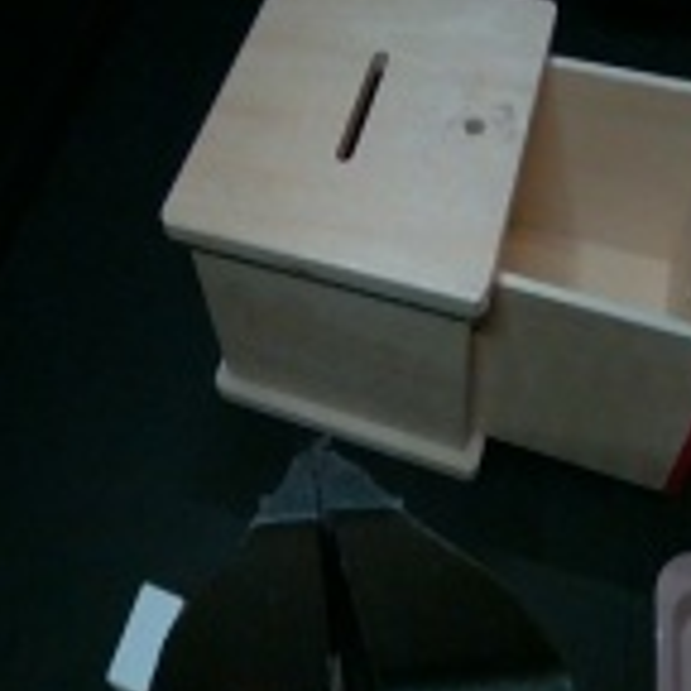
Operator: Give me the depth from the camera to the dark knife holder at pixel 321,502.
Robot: Dark knife holder not visible
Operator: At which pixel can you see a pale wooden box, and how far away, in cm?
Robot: 381,203, 32.5 cm
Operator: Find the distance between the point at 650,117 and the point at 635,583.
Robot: About 16.3 cm
